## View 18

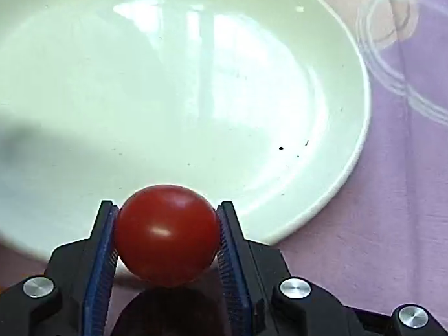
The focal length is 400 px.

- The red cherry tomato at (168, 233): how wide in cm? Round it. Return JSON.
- {"estimate_cm": 3}
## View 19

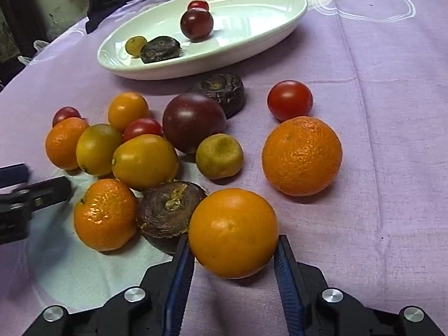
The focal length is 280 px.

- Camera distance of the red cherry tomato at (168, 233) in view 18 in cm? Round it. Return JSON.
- {"estimate_cm": 10}
